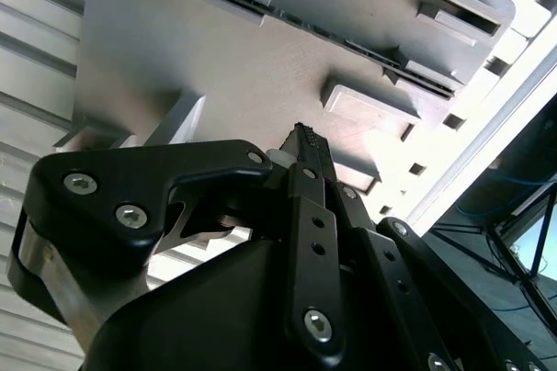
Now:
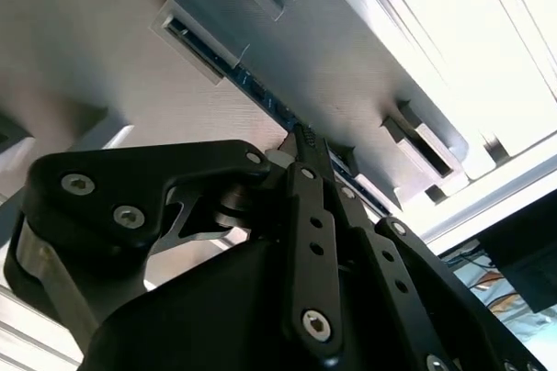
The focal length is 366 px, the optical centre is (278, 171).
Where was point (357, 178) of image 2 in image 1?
[408, 66]
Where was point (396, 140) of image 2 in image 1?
[434, 17]
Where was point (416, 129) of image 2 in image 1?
out of view
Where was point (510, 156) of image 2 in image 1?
out of view
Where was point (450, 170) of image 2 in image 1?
[497, 25]
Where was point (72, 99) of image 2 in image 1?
[152, 90]
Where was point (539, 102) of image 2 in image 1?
out of view
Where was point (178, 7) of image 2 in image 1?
out of view
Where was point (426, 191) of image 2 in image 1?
[486, 67]
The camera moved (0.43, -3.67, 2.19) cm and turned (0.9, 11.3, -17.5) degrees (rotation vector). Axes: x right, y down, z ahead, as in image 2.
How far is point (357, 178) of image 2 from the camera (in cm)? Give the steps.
In image 1: (408, 66)
Lens distortion: small
With the camera's turn undone = (408, 66) rotated by (-0.9, -11.3, 17.5) degrees = (355, 108)
Disparity in y = 108 - 178 = -70 px
Pixels from centre = 108 - 171 = -63 px
Depth = (focal length * move down - pixels from centre * move ahead) / disparity = (366 * (-3.67) - (-63) * 2.19) / (-70) = (-1343.22 - (-137.97)) / (-70) = -1205.25 / (-70) = 17.2 cm
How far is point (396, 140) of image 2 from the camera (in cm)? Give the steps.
In image 1: (434, 17)
Lens distortion: small
With the camera's turn undone = (434, 17) rotated by (-0.9, -11.3, 17.5) degrees = (389, 74)
Disparity in y = 74 - 140 = -66 px
Pixels from centre = 74 - 171 = -97 px
Depth = (focal length * move down - pixels from centre * move ahead) / disparity = (366 * (-3.67) - (-97) * 2.19) / (-66) = (-1343.22 - (-212.43)) / (-66) = -1130.79 / (-66) = 17.1 cm
